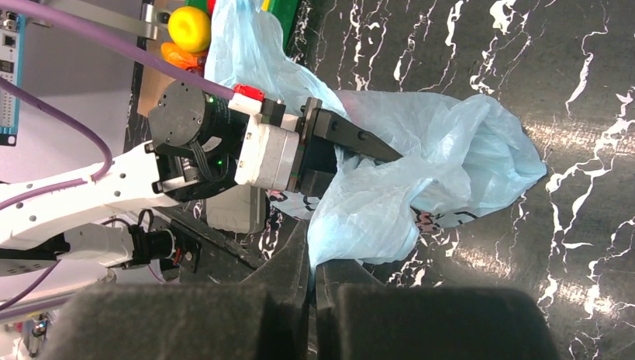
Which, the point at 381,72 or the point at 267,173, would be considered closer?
the point at 267,173

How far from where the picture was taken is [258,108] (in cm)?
21.9

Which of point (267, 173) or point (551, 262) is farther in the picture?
point (551, 262)

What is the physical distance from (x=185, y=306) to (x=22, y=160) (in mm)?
991

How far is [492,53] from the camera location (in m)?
0.378

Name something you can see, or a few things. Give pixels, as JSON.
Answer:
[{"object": "bag", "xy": [446, 147]}]

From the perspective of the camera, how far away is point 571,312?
336mm

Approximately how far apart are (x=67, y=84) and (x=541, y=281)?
99.6 cm

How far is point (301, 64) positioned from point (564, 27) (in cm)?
34.5

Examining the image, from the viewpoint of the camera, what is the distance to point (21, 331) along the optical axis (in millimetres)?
1345

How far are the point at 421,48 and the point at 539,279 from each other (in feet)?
0.988

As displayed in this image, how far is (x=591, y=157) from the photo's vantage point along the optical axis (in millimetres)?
326

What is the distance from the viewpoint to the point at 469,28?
15.47 inches

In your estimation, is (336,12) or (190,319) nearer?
(190,319)

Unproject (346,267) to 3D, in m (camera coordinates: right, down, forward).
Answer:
(0.008, 0.024, 0.091)

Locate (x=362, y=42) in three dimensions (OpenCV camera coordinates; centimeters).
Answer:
(6.4, -19.6, 47.8)

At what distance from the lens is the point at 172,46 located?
0.611m

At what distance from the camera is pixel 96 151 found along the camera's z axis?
34.59 inches
